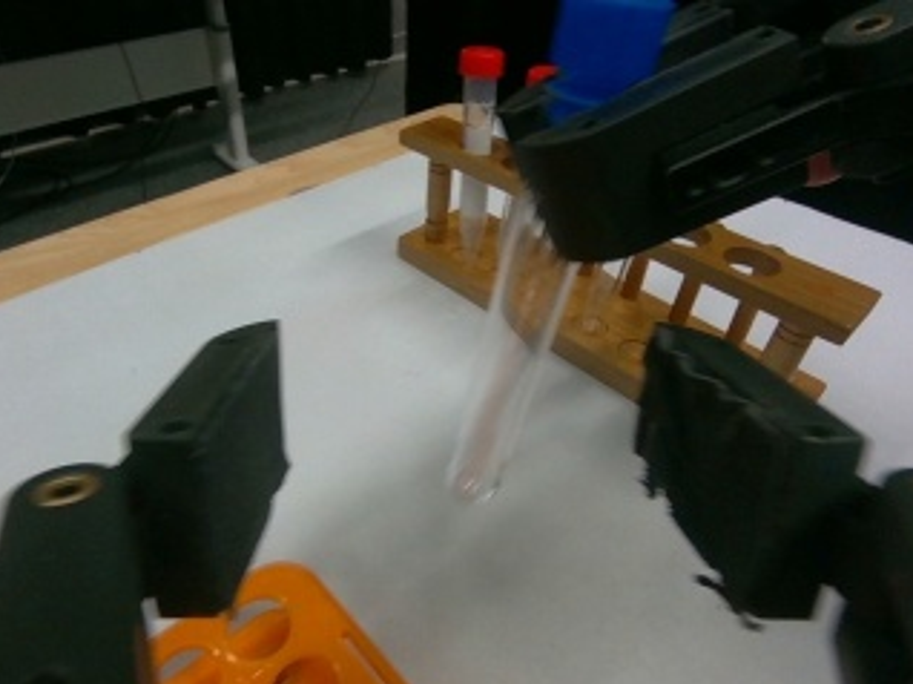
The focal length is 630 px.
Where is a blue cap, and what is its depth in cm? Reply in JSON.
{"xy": [610, 35], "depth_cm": 9.5}
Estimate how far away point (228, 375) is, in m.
0.09
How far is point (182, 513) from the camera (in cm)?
7.4
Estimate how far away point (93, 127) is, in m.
2.00
